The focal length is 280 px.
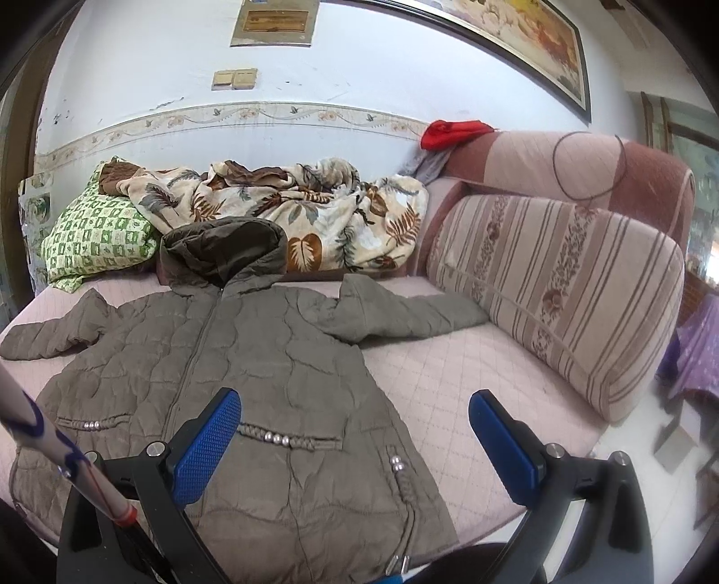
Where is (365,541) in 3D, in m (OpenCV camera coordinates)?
(0.008, 0.194, 0.171)

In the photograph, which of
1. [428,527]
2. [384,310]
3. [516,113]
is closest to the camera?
[428,527]

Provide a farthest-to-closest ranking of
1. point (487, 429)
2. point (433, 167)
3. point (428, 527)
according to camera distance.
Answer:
point (433, 167), point (428, 527), point (487, 429)

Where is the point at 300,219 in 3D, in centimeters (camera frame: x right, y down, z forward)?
(-15.9, -26.3, 75.8)

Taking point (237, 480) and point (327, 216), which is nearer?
point (237, 480)

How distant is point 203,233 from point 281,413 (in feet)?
1.317

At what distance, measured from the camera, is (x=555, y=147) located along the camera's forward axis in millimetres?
437

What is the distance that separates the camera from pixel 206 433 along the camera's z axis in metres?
0.074

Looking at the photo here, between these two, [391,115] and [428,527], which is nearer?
[428,527]

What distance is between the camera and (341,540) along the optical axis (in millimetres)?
170

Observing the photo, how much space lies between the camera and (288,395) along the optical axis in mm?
324

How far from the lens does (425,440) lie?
12.47 inches

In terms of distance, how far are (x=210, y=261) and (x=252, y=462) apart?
1.541 ft

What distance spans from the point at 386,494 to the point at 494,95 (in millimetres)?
1614

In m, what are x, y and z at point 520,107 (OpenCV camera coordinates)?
(0.894, -1.104, 0.994)

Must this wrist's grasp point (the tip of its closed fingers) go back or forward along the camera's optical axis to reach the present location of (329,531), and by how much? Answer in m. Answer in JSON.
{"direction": "forward", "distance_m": 0.048}

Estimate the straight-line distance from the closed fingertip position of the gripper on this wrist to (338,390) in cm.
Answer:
22.2

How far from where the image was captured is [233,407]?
0.097 m

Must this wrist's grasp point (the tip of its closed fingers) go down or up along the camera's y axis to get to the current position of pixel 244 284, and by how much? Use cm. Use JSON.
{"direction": "up", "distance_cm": 9.7}

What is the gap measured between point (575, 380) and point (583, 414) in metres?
0.066

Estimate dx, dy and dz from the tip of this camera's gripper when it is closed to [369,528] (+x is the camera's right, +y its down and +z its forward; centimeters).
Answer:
(1.0, 15.0, 5.3)

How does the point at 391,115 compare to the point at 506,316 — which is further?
the point at 391,115

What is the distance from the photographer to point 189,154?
0.778m

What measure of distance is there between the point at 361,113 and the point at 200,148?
641 millimetres

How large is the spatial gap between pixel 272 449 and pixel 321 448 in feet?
0.168

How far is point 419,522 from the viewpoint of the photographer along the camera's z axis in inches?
7.43

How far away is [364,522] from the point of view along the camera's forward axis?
18.7 centimetres
